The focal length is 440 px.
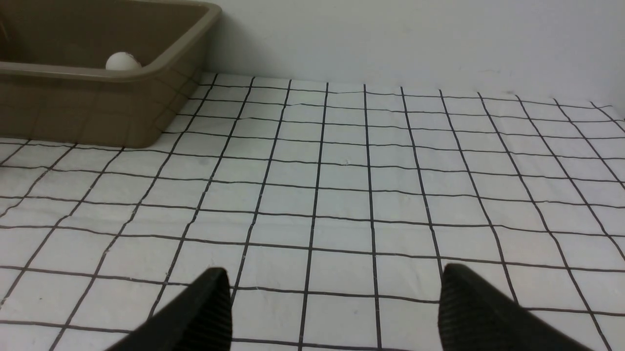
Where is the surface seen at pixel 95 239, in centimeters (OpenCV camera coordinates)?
(-16.7, 4.1, 33.0)

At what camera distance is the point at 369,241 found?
1.114 feet

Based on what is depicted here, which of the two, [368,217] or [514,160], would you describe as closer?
[368,217]

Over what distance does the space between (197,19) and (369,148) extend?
26.2cm

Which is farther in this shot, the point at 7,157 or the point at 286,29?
the point at 286,29

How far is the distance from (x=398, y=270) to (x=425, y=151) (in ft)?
0.560

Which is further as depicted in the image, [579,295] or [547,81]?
[547,81]

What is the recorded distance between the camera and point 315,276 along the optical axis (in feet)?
1.015

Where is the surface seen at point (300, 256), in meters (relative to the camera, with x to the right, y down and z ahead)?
(-0.016, 0.054, 0.324)

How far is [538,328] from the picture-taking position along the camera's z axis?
8.4cm

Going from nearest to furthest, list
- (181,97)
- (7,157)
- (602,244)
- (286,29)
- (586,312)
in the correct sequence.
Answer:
(586,312) → (602,244) → (7,157) → (181,97) → (286,29)

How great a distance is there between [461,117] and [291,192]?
0.241 metres

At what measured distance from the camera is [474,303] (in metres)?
0.096

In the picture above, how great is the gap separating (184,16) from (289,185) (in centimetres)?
27.4

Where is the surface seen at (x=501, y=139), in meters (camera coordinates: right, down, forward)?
(0.191, -0.047, 0.474)

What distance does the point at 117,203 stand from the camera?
365mm

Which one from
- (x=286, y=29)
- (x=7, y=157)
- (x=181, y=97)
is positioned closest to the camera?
(x=7, y=157)

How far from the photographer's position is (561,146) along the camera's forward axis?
465mm

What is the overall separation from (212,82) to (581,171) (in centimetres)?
43.1

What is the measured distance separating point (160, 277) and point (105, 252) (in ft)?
0.164

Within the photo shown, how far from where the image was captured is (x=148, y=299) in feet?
0.945

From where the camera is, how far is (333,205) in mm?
373

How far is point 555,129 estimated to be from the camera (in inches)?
19.51
